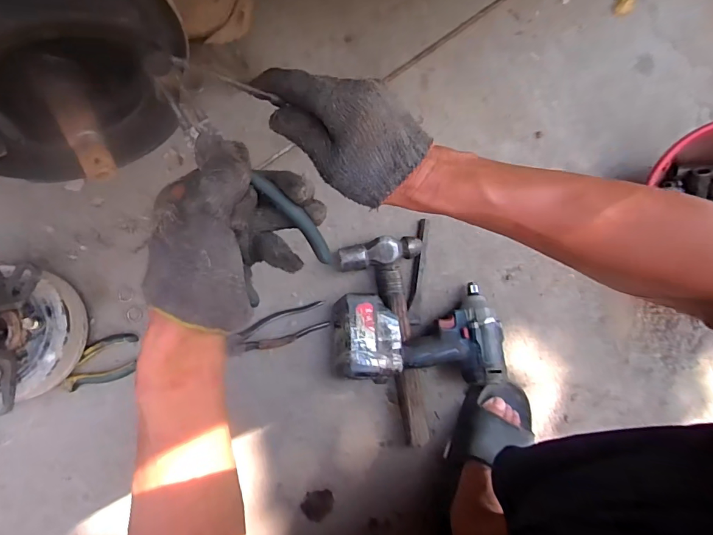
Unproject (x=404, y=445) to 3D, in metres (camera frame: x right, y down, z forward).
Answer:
(0.071, 0.271, 0.635)

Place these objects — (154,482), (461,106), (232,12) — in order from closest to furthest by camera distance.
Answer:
(154,482)
(232,12)
(461,106)

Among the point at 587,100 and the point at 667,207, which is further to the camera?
the point at 587,100

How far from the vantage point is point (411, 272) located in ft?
2.14

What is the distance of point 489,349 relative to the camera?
60.4cm

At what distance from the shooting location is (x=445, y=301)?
67.4cm

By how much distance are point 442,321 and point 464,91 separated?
0.37m

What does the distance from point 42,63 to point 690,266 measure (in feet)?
1.40

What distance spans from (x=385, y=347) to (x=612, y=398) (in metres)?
0.44

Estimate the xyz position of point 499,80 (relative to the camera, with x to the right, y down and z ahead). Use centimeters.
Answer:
(23.1, -30.7, 69.8)

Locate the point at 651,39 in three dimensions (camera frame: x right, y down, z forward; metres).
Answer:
(0.512, -0.399, 0.771)

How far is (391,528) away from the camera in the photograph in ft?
2.06

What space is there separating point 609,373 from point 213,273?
719 mm

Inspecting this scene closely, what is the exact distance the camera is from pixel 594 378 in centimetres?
72.2

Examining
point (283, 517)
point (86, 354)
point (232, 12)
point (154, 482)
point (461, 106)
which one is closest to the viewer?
point (154, 482)

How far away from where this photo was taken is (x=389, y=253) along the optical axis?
60.6cm

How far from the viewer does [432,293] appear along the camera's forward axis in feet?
2.16

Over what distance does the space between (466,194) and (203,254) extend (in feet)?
0.66

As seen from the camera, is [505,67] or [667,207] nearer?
[667,207]

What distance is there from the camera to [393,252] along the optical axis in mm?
606

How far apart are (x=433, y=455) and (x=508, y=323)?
241mm

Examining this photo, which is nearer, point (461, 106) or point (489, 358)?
point (489, 358)

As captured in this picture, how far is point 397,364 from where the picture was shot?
549mm
